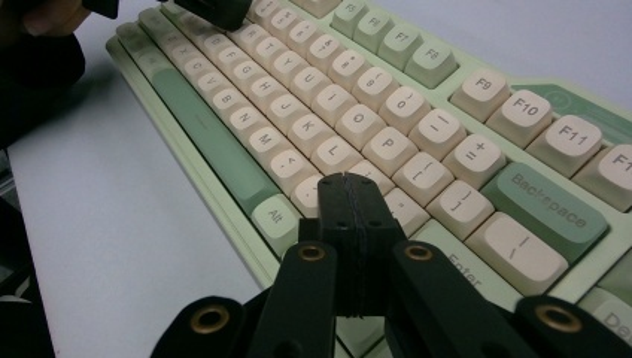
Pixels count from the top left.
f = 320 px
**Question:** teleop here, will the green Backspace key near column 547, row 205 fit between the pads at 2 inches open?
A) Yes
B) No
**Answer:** A) Yes

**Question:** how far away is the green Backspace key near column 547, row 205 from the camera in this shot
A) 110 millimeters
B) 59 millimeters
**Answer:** A) 110 millimeters

